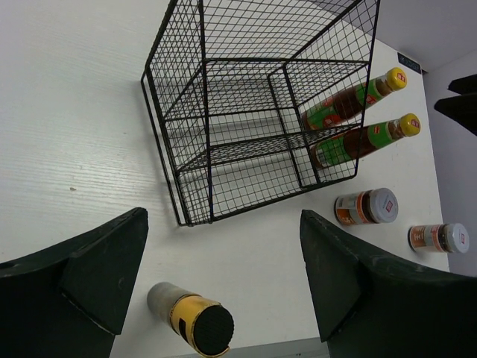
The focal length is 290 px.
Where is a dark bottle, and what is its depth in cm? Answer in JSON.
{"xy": [335, 151], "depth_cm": 51.3}
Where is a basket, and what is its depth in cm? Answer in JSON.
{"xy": [285, 51], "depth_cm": 59.2}
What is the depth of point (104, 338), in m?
0.10
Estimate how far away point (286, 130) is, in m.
0.55
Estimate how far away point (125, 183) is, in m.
0.39
